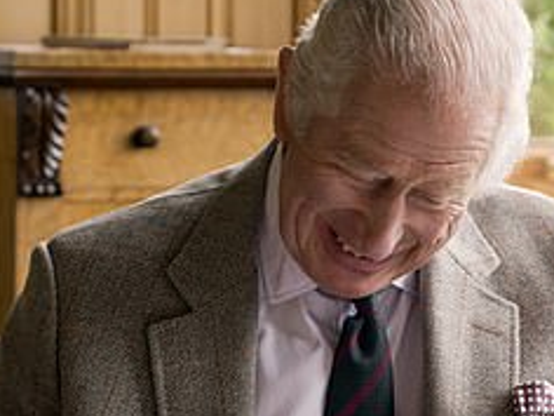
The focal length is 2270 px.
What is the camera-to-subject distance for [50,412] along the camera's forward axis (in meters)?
2.32

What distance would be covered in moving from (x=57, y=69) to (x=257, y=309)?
5.08 feet

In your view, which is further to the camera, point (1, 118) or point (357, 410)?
point (1, 118)

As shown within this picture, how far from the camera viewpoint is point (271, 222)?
2.42 meters

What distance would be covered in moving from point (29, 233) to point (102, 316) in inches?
60.9

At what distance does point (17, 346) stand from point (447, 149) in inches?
19.4

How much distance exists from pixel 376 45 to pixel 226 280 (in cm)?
33

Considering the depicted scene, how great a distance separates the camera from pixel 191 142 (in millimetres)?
3959

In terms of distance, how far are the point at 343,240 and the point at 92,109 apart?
1.63 metres

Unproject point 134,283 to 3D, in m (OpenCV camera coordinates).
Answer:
(-0.15, 0.08, 2.37)

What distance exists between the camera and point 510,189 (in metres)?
2.60

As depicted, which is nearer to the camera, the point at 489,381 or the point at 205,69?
the point at 489,381

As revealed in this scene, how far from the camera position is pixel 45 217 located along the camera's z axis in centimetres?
387

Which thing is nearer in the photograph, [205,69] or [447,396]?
[447,396]

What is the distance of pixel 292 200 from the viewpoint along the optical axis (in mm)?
2356

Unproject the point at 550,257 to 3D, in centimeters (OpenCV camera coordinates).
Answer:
(30, 5, 250)

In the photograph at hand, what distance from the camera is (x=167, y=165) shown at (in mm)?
3945

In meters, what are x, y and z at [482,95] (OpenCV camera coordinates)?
(0.20, -0.11, 2.23)

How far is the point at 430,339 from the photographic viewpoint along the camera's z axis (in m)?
2.37

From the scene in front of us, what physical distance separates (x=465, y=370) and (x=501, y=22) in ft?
1.28

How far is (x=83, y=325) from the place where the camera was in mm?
2330
